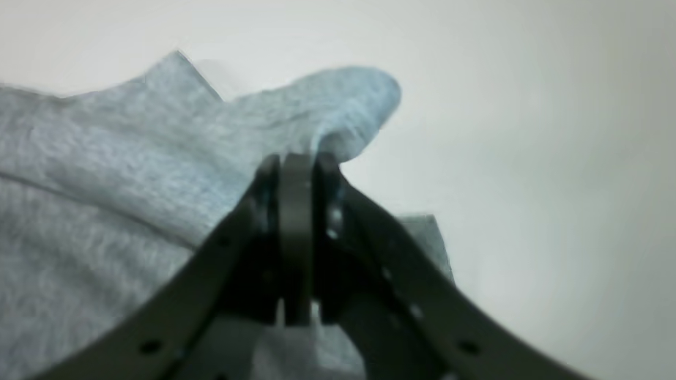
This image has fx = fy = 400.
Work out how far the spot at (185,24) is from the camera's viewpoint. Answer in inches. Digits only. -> 9.5
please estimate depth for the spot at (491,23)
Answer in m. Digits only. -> 0.259
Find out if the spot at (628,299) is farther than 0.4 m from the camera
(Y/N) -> N
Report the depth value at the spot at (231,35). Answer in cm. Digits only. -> 24.5
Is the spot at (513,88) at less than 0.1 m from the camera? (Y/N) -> N
